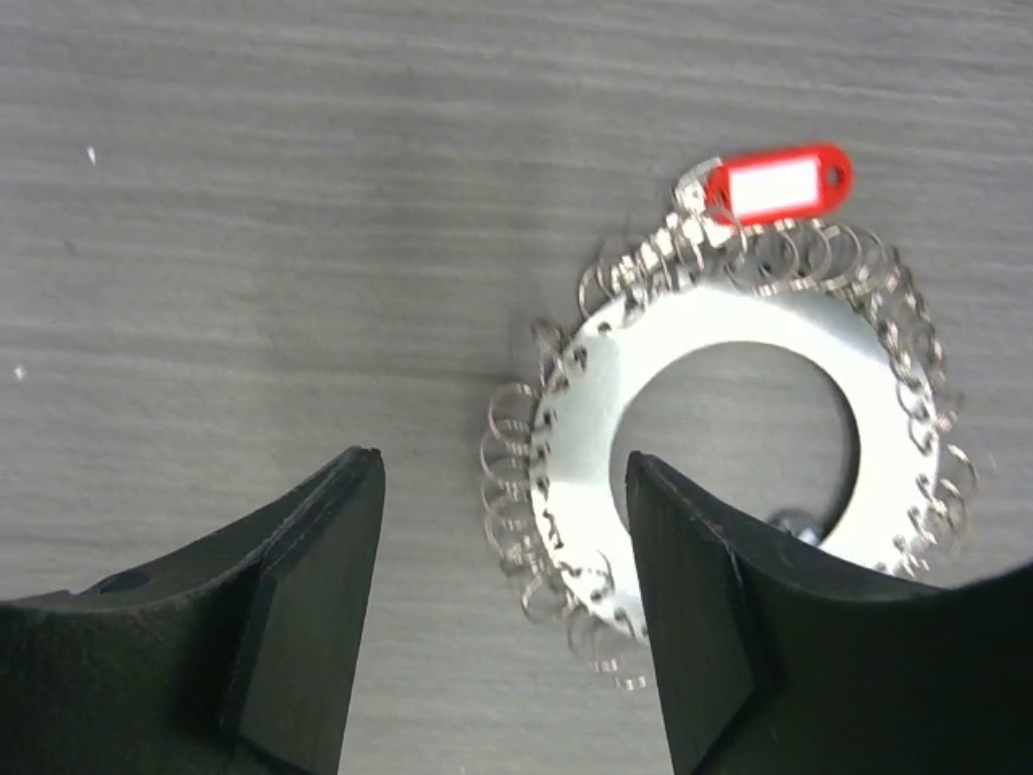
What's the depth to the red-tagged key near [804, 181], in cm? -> Roughly 20.3 centimeters.
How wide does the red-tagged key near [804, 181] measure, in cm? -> Looks like 2.1 centimeters.
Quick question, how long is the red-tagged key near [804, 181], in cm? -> It's 4.8 centimeters long.
